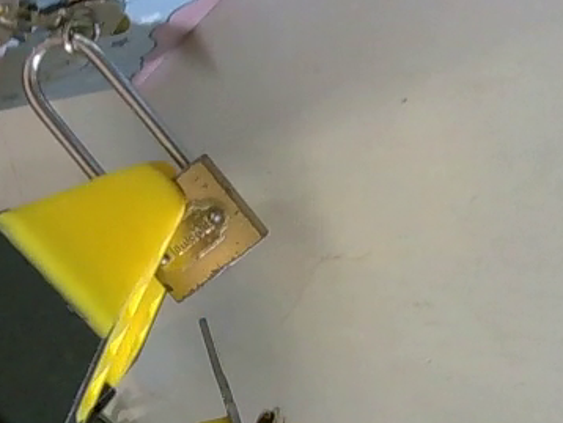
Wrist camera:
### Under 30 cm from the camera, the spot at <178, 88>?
yep

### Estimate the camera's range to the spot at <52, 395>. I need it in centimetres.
13.2 cm

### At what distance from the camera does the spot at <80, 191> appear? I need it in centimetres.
13.8 cm

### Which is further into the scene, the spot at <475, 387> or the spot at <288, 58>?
the spot at <288, 58>

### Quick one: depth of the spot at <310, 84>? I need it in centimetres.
15.4 cm

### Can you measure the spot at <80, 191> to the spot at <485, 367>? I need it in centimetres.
9.7 cm

